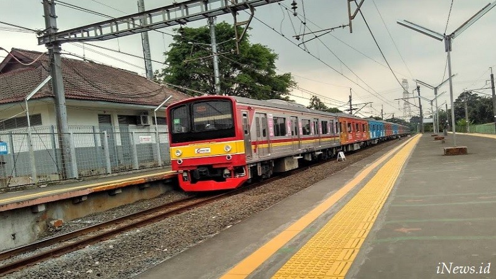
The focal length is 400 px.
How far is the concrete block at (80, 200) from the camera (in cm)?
986.3
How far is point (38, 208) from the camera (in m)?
8.695
